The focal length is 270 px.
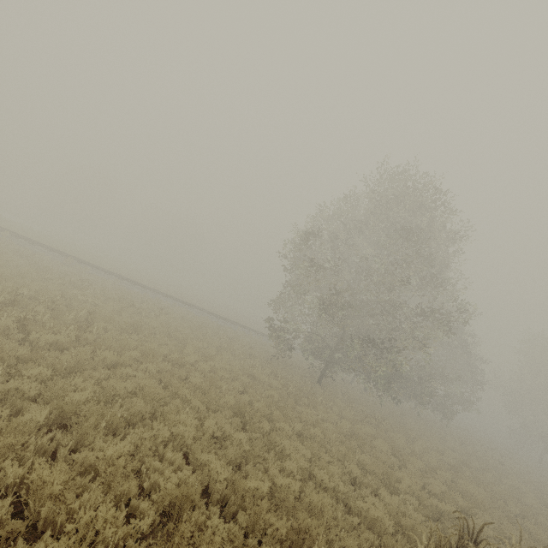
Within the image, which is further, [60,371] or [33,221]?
[33,221]

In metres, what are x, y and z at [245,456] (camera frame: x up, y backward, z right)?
(-5.25, -7.87, -0.82)

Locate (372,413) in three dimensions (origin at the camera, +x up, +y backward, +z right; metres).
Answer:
(-10.62, -20.92, 7.49)

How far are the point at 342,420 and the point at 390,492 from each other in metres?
4.94

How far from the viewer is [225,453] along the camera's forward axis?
7.06m

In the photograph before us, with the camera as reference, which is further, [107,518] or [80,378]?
[80,378]

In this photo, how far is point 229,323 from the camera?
107ft

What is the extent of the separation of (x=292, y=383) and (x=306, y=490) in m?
9.04

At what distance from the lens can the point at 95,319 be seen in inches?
486

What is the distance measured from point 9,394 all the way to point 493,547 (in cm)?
1075

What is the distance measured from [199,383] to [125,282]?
20359 mm

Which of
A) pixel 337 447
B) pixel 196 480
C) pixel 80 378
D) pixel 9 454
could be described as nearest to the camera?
pixel 9 454

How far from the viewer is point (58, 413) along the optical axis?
6.06 m

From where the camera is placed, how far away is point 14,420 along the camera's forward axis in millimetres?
4801

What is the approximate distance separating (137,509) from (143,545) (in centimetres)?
83

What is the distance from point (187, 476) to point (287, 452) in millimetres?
3681

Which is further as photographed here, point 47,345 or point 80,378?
point 47,345

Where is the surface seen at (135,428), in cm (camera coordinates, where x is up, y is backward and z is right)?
(-373, -661, -334)

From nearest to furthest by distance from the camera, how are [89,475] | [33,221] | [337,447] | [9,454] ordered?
[9,454], [89,475], [337,447], [33,221]
